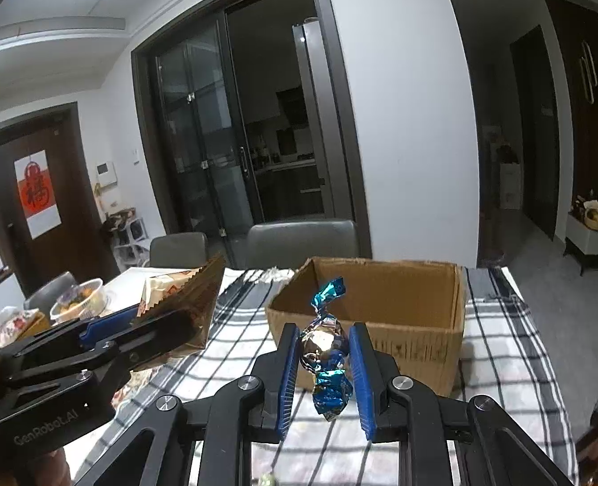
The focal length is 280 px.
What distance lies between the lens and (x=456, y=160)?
1116mm

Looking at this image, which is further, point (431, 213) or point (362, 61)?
point (431, 213)

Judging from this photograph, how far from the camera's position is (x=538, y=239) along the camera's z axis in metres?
1.886

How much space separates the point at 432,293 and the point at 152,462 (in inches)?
15.48

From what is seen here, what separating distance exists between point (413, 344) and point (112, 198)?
2591mm

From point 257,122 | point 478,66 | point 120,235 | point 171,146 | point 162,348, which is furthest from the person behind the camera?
point 257,122

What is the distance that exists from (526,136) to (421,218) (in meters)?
2.390

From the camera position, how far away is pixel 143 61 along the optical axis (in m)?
1.547

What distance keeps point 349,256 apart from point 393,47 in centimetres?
104.3

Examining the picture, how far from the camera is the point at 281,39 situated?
2.955 metres

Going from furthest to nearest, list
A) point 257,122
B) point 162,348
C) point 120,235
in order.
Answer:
point 257,122 > point 120,235 > point 162,348

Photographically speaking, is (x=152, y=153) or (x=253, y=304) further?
(x=152, y=153)

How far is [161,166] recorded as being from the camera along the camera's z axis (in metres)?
1.912

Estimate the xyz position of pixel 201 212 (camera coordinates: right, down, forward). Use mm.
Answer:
(-740, -230, 1977)

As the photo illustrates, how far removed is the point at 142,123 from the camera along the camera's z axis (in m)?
1.712

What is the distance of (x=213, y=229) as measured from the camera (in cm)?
200.2

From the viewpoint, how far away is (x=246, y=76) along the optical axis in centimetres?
332.1

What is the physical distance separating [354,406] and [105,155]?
8.629ft

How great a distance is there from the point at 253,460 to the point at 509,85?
3.806m

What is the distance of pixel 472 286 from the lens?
19.83 inches

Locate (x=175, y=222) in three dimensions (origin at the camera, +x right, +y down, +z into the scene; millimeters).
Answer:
(-1006, -176, 2079)

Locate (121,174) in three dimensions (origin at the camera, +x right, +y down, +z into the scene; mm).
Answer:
(-1558, -608, 1989)

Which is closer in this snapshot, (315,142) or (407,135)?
(407,135)
